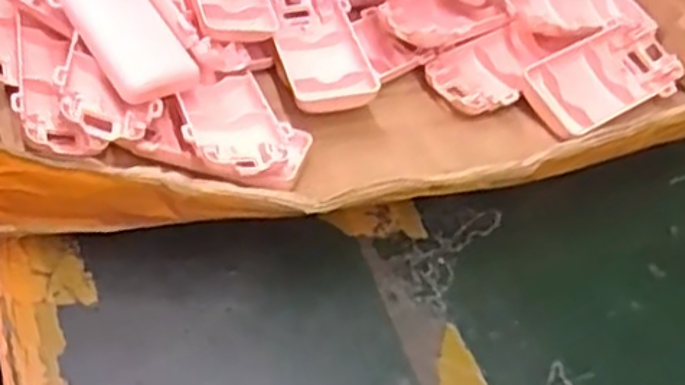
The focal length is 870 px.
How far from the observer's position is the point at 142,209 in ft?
1.220

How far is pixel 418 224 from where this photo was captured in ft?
1.453

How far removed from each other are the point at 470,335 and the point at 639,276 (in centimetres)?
9.4

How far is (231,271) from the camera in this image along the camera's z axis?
41.3 cm

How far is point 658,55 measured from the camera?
0.503 meters

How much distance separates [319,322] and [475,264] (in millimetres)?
86

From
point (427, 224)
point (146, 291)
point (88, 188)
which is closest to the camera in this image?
point (88, 188)

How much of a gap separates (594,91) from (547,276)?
10.7cm

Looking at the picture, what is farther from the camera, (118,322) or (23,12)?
(23,12)

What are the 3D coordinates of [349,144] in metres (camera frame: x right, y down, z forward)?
(0.003, -0.025, 0.455)

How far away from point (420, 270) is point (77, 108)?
181mm

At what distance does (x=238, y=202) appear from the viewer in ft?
1.210

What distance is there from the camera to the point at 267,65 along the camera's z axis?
472mm

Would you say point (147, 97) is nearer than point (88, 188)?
No

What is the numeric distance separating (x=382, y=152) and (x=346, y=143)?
1.9 centimetres

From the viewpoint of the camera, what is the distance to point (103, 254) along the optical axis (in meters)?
0.407

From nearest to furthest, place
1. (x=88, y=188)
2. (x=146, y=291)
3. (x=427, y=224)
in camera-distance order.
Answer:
(x=88, y=188) < (x=146, y=291) < (x=427, y=224)

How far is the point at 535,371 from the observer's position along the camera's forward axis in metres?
0.410

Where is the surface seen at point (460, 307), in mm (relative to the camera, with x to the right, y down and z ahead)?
(55, 54, 422)

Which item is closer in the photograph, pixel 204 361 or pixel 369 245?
pixel 204 361

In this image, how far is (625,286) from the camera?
1.454 feet

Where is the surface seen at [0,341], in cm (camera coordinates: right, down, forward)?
(-15.1, 6.6, 37.4)

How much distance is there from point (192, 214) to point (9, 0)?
0.164 m
